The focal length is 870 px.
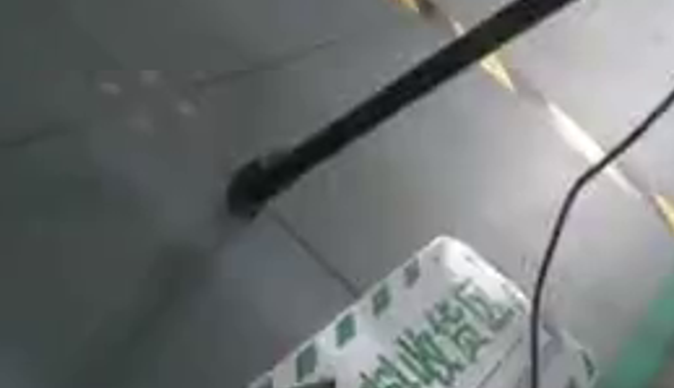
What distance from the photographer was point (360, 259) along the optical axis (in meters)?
0.766

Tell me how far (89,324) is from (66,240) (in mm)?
75

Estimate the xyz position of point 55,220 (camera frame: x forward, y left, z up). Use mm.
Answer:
(672, 200, -19)

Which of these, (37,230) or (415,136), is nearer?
(37,230)

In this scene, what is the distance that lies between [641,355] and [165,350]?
1.497 ft

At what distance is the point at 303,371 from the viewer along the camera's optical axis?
653mm

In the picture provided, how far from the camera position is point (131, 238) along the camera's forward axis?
2.252 feet

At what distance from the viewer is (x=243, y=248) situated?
2.379 feet

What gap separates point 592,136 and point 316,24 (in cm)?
39.0

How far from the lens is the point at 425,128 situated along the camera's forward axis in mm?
968

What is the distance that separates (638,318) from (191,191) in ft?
1.508

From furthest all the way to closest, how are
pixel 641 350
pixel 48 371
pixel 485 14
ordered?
pixel 485 14, pixel 641 350, pixel 48 371

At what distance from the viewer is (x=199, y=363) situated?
24.65 inches

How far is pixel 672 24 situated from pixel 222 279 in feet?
4.128

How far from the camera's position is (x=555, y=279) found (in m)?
0.847

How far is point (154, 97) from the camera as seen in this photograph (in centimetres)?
81.9

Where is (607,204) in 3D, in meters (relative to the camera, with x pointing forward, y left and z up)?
(0.998, -0.324, -0.012)

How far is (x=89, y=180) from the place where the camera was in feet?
2.346

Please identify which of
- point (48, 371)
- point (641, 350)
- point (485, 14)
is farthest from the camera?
point (485, 14)

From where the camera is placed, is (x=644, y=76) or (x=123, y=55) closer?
(x=123, y=55)

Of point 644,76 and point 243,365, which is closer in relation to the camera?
point 243,365

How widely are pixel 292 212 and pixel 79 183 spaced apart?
0.175m

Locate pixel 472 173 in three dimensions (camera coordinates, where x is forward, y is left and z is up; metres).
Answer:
(0.937, -0.150, 0.023)
